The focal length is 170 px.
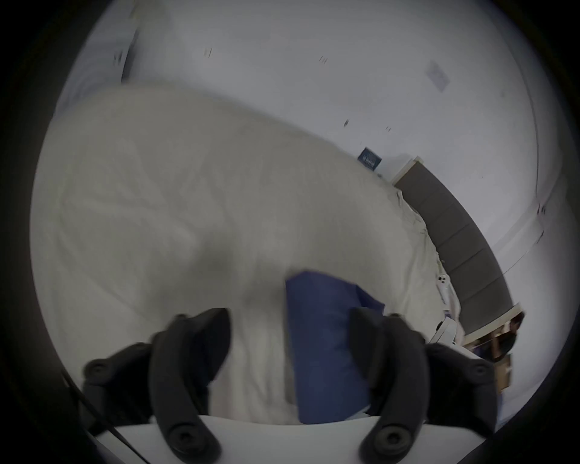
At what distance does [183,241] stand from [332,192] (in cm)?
39.5

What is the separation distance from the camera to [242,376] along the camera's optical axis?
128 millimetres

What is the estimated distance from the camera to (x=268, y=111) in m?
0.863

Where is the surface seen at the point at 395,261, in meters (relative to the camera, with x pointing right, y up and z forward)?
(0.304, -0.083, 0.431)

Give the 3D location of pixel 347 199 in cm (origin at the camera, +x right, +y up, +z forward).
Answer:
(17.3, 9.9, 49.3)

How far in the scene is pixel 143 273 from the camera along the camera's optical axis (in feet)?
0.451

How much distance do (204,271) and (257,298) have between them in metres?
0.071

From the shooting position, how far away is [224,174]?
295 millimetres

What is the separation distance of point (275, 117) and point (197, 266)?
1.028 metres

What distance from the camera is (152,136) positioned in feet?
0.837

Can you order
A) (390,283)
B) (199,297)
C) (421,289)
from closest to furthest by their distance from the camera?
(199,297)
(390,283)
(421,289)

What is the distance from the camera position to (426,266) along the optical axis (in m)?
0.538

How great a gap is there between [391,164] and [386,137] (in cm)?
23.5

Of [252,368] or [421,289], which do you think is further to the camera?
[421,289]

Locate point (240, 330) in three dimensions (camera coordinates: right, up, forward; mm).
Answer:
(-54, -105, 160)

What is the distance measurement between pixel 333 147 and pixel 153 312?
1.026 metres

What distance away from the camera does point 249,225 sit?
0.255 meters

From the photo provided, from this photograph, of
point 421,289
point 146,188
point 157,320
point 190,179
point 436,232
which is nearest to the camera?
point 157,320

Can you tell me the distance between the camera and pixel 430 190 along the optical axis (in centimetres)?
81.4

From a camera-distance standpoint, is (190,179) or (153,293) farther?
(190,179)

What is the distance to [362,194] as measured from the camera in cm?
59.3

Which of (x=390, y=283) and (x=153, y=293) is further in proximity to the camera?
(x=390, y=283)

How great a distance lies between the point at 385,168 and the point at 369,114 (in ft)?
1.451
